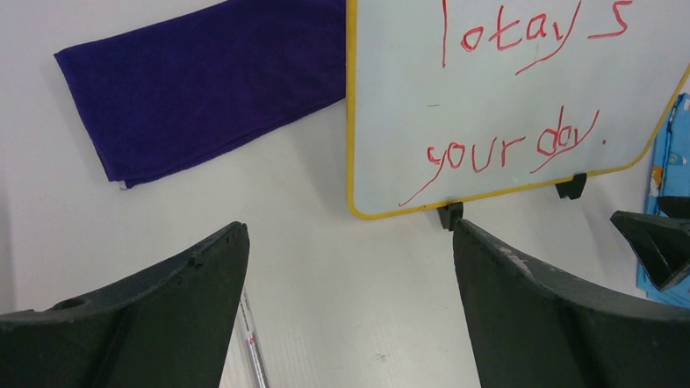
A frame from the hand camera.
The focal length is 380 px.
Input: How far must I translate sideways so my jaws align with the whiteboard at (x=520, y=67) in mm? Number only. Positive means right.
Output: 136
Input: The whiteboard: still ahead of the fingertips after they advance 400 millimetres in the direction they face? Reply YES or NO.
Output: NO.
